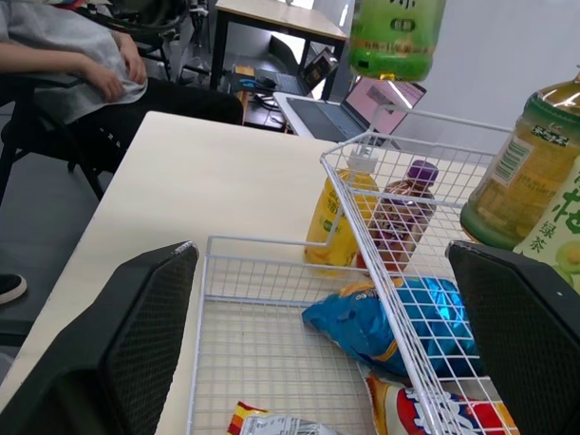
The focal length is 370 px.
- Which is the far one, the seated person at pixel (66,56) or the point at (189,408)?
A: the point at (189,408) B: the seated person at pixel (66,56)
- B: the seated person at pixel (66,56)
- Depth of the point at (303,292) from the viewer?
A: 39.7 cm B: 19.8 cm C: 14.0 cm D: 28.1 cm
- A: 39.7 cm
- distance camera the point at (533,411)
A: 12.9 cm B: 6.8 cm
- B: 6.8 cm
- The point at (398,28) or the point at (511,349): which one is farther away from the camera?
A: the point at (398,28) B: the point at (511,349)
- A: the point at (398,28)
